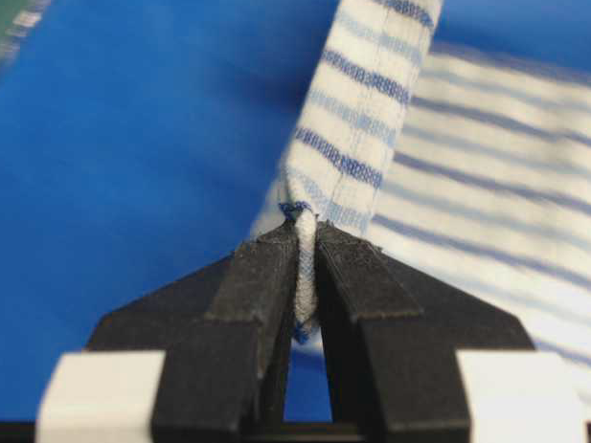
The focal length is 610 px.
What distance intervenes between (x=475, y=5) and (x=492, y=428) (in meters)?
0.221

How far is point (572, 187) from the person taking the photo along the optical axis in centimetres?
21.7

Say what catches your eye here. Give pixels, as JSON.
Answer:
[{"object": "hem", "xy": [358, 123]}]

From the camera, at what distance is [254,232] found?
8.84 inches

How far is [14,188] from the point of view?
24.1 centimetres

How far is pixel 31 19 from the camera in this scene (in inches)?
10.63

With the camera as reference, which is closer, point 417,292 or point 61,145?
point 417,292

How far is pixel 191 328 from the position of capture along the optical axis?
79mm

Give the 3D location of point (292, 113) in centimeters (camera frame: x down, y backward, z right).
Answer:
(-4.3, -24.0, -0.1)

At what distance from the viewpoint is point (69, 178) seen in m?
0.240

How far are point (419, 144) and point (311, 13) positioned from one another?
75mm

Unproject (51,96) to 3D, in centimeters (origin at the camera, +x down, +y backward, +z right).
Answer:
(-5.3, -25.4, -10.3)

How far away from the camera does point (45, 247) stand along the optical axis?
0.231 m

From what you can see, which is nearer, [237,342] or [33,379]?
[237,342]

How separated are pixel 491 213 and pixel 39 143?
0.587 feet

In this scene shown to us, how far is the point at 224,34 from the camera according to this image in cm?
25.6

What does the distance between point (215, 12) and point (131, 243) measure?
10.7 cm

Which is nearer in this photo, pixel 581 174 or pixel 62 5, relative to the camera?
pixel 581 174
